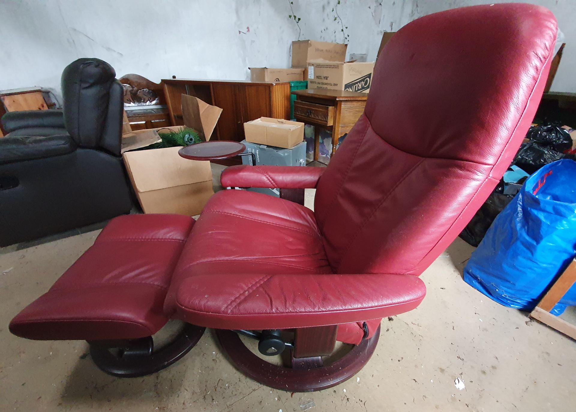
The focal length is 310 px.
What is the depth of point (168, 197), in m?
1.59
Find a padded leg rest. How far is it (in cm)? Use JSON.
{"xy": [112, 284], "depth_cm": 87.5}
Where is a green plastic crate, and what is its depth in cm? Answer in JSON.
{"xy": [293, 97], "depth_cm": 213.7}
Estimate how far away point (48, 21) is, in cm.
197.3
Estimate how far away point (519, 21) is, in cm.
61.9
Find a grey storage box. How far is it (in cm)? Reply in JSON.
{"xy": [274, 159], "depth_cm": 166.2}
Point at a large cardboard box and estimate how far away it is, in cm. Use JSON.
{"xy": [168, 166], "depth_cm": 151.5}
